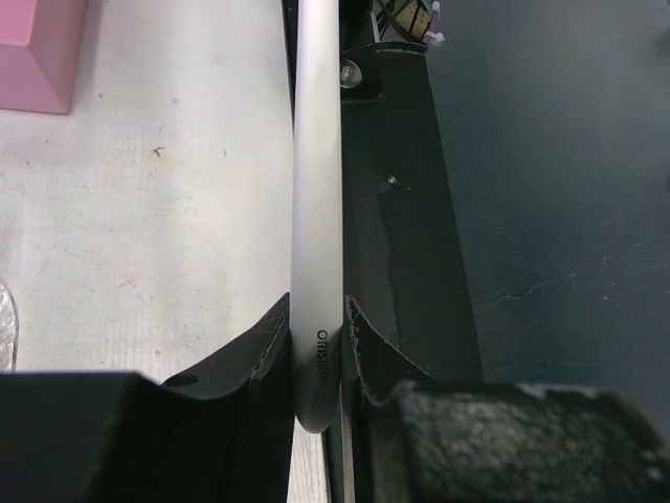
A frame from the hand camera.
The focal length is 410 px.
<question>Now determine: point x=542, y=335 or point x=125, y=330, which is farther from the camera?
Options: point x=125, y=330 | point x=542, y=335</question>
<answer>point x=542, y=335</answer>
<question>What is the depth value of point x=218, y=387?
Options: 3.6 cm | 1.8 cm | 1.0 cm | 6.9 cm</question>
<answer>6.9 cm</answer>
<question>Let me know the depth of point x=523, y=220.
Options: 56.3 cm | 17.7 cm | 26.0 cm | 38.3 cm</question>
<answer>38.3 cm</answer>
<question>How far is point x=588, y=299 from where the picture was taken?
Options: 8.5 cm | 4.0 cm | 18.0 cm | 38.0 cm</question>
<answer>38.0 cm</answer>
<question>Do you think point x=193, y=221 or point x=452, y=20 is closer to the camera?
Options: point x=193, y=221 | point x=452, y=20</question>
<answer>point x=193, y=221</answer>
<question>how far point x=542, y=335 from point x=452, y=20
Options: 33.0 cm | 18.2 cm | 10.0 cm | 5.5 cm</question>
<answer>33.0 cm</answer>
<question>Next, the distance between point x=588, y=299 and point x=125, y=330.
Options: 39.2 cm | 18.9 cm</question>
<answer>39.2 cm</answer>
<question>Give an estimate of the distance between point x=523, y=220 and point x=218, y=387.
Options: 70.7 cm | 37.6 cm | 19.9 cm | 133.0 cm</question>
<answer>37.6 cm</answer>
